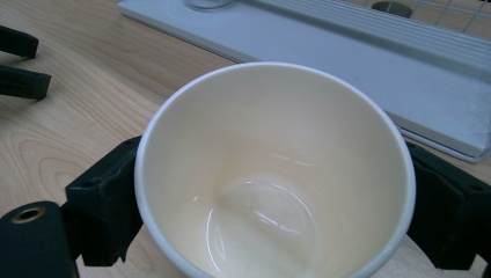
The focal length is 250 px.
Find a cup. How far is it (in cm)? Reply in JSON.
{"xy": [275, 188], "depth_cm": 13.1}
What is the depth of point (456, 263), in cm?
6.6
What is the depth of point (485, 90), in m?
0.201
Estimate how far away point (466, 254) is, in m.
0.065
